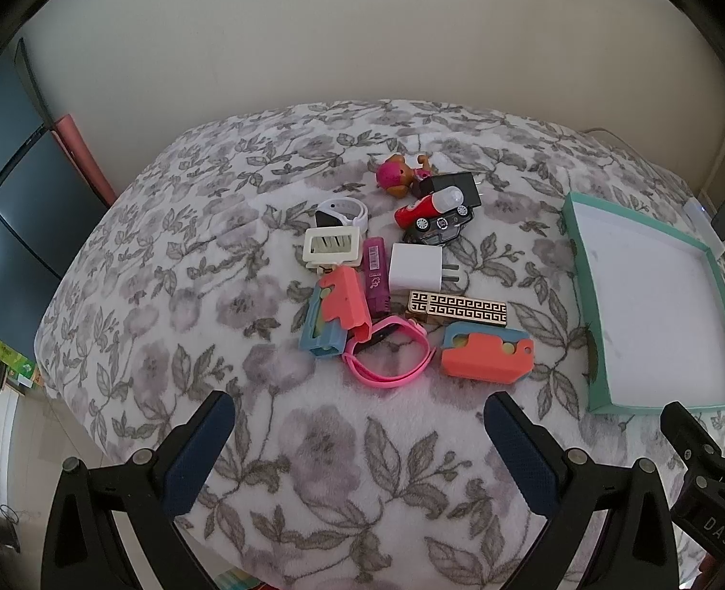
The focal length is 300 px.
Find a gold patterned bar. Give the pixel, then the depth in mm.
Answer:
(456,308), 215 mm

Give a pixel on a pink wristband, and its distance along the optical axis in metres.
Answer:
(386, 354), 0.220 metres

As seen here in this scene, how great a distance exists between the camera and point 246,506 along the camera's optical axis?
0.17m

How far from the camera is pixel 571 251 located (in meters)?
0.25

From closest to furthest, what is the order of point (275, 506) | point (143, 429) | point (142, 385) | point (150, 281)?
point (275, 506) → point (143, 429) → point (142, 385) → point (150, 281)

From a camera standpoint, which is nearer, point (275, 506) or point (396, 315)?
point (275, 506)

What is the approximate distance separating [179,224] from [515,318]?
43.4cm

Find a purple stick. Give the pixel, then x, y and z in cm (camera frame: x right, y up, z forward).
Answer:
(375,276), at (1.1, 1.5, 24.6)

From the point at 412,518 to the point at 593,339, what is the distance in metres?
0.19

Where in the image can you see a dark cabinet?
[9,209]

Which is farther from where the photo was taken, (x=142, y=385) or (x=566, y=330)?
(x=142, y=385)

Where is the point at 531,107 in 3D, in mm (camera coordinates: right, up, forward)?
(316, 355, 402)

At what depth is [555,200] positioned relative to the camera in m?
0.28

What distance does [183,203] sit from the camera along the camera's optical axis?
39.4cm

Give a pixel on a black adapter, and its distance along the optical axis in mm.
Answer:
[466,184], 265 mm

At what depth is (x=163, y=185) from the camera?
456 millimetres

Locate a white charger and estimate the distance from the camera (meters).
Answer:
[416,267], 0.229 meters

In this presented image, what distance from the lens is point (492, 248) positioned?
10.20 inches

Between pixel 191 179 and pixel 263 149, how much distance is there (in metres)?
0.14

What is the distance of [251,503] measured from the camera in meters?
0.17

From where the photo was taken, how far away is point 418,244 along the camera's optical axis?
250 mm

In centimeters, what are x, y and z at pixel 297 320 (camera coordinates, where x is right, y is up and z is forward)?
(-5.5, -2.1, 24.7)

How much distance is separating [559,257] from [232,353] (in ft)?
1.06
